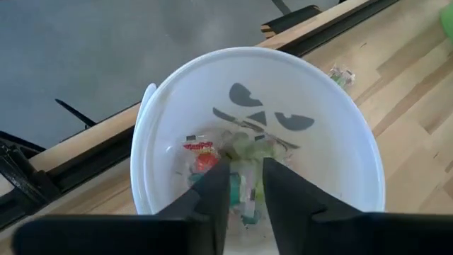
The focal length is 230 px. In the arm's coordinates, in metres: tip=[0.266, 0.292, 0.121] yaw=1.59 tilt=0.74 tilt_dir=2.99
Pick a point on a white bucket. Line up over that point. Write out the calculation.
White bucket: pixel (258, 134)
Spot straight below the gripper: (218, 195)
Error right in the picture ≈ 0.035 m
Error up in the picture ≈ 0.055 m
Picture right, in the arm's axes = (cos(yaw), sin(yaw)) = (cos(1.59), sin(1.59)) = (-0.019, 1.000)
Picture up, in the arm's axes = (-sin(yaw), cos(yaw)) = (-1.000, -0.019)
Move = error right * picture right + error up * picture up = 0.035 * (-0.019, 1.000) + 0.055 * (-1.000, -0.019) = (-0.056, 0.034) m
New position = tip + move = (0.266, 0.292) + (-0.056, 0.034) = (0.210, 0.326) m
Distance to move = sqrt((-0.056)^2 + 0.034^2) = 0.066 m
Already lined up (within 0.02 m)? 0.066 >= 0.02, so no
